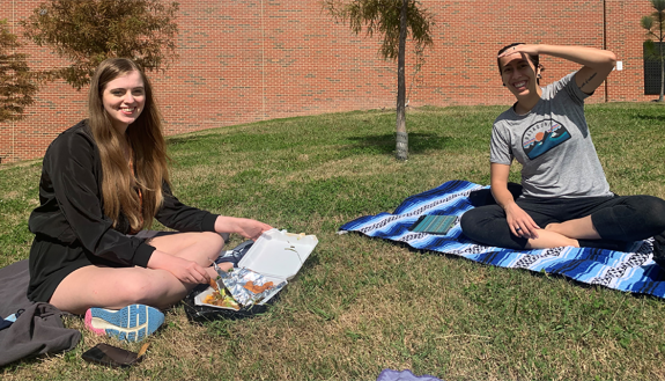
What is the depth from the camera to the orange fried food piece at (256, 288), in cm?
269.1
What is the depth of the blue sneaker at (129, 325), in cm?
237.1
